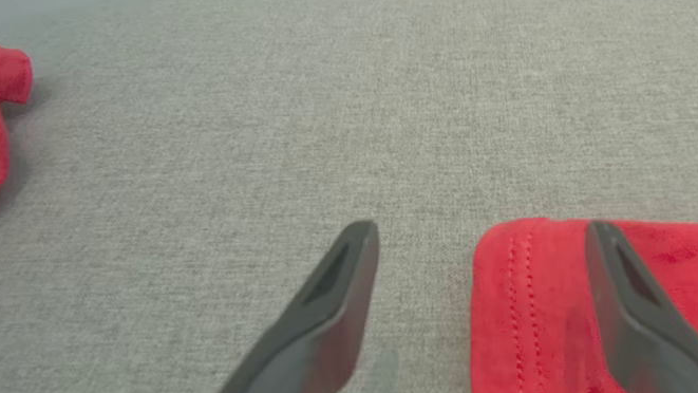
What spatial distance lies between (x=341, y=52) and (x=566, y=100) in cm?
10.8

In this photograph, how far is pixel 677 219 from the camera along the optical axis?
14.4cm

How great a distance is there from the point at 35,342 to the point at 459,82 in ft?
0.56

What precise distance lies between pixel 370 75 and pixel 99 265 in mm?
124

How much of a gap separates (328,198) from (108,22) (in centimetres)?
21.3

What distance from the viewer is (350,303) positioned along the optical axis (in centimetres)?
8.7

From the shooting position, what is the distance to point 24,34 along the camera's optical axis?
1.082 ft

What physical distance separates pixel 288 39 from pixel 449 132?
11.1 centimetres

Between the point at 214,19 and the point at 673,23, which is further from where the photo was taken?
the point at 214,19

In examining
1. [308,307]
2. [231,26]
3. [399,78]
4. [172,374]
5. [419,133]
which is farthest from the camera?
[231,26]

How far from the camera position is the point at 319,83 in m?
0.23

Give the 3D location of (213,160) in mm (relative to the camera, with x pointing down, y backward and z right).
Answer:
(-13, -206, -49)

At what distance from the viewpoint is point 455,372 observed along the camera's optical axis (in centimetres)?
13.0

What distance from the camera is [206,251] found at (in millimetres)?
175

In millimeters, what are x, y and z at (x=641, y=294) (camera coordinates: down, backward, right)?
(16, -77, 48)

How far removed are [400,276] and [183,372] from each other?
0.06 metres

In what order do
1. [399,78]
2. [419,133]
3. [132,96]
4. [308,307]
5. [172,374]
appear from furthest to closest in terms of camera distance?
[132,96] > [399,78] > [419,133] > [172,374] > [308,307]

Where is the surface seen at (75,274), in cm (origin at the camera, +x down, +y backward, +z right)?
(2.5, -18.1, -8.4)

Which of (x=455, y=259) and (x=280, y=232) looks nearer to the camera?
(x=455, y=259)

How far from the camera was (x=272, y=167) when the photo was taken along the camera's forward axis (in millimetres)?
197

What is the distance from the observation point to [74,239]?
19.2cm

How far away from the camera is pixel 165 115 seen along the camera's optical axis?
0.768ft

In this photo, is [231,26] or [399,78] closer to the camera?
[399,78]
